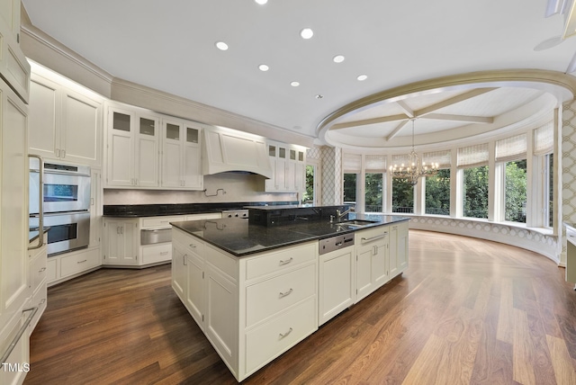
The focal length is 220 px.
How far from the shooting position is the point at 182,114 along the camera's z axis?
4.00 m

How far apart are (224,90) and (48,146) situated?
7.83ft

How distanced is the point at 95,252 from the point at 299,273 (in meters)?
3.28

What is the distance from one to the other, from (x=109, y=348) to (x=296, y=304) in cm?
148

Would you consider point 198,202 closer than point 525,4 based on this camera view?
No

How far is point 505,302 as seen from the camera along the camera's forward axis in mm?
2391

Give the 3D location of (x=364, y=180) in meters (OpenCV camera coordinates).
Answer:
(2.74, -0.44, 7.77)

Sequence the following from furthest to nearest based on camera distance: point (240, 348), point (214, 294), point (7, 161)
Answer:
point (214, 294)
point (240, 348)
point (7, 161)

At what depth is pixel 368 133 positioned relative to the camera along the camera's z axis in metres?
6.95

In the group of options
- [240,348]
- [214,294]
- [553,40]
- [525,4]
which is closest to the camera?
[240,348]

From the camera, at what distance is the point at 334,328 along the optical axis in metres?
1.94

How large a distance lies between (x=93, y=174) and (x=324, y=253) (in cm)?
344

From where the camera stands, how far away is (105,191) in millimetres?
3463

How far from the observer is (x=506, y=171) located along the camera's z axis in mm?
5328

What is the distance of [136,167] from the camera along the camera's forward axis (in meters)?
3.51

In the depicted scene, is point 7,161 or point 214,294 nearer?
point 7,161

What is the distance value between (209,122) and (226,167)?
0.96 m

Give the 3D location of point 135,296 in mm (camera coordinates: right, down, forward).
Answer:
(-1749, 1192, 2473)

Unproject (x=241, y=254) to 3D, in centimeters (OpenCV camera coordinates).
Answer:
(-28, 37, 129)

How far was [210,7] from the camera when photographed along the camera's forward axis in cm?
202

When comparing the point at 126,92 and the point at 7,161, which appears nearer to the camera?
the point at 7,161

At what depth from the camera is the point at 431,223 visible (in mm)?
6816

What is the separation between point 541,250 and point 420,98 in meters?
3.82
